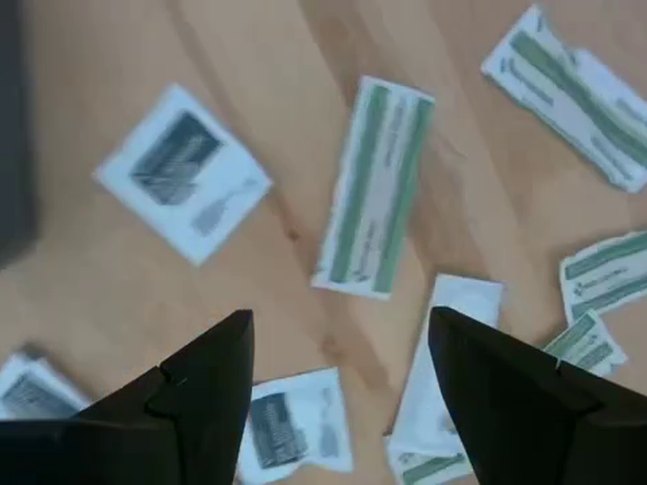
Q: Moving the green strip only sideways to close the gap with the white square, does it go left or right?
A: Left
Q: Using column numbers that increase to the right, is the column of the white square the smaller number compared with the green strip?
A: Yes
